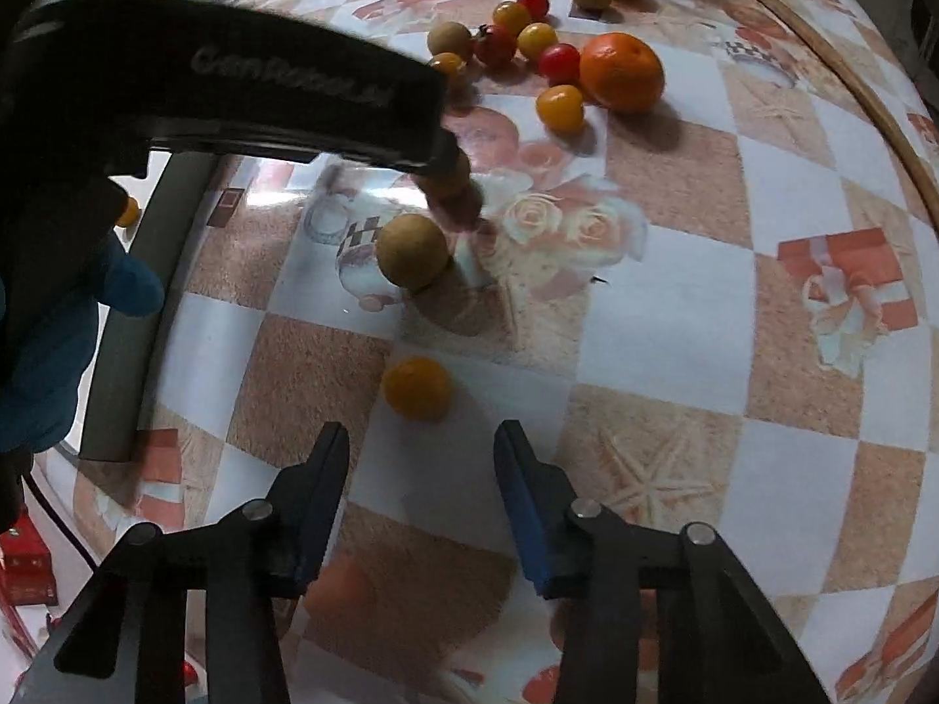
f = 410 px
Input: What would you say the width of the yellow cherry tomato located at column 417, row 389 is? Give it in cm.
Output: Looks like 2.4 cm.
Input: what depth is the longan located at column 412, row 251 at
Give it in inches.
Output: Roughly 5.3 in from the viewpoint.
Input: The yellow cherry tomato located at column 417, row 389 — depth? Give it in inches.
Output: 5.0 in from the camera.
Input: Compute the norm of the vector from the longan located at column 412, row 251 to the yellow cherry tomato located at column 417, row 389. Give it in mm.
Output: That's roughly 46 mm.
